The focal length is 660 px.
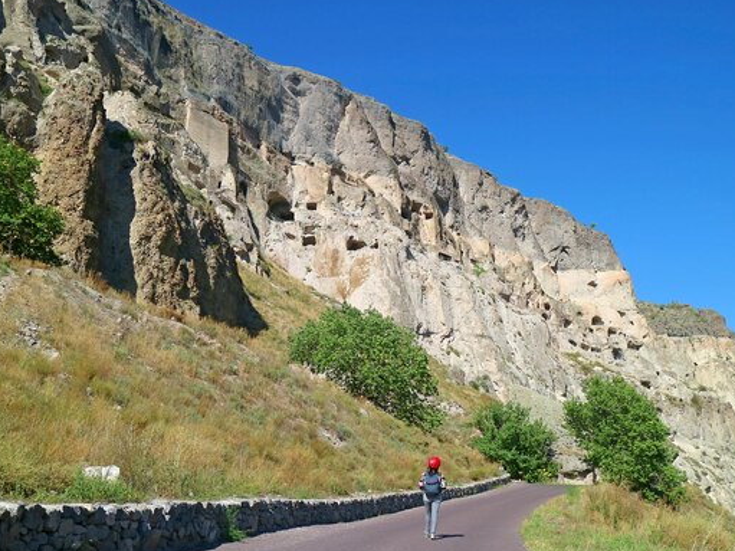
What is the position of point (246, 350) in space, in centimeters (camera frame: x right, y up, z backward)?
(-478, -298, -2635)

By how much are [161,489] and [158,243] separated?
21.9m

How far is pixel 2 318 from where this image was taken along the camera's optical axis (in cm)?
1568

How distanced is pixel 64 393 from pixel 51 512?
6068 millimetres

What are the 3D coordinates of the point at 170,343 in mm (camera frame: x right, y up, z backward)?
(-6248, -2155, -21229)

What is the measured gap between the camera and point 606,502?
18757mm

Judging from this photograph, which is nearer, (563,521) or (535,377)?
(563,521)

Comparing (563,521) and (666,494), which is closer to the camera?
(563,521)

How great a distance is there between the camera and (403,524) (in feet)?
50.6

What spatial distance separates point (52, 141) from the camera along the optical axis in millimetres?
28029

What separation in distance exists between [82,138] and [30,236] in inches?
269

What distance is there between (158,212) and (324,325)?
1092 cm

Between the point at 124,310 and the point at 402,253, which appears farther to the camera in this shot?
the point at 402,253

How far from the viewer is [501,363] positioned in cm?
6981

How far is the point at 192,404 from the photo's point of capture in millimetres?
16440

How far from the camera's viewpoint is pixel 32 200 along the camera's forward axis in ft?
78.7

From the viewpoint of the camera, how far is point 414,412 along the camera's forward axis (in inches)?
1365

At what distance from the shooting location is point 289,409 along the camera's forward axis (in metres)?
20.9

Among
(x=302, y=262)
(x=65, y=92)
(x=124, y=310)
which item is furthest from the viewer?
(x=302, y=262)

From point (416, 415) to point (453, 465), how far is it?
4.44 metres

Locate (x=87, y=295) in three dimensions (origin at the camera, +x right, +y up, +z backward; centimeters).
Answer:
(-876, -64, -2105)

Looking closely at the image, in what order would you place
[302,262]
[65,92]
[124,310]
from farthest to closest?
[302,262] > [65,92] > [124,310]

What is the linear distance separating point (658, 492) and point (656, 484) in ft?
5.62
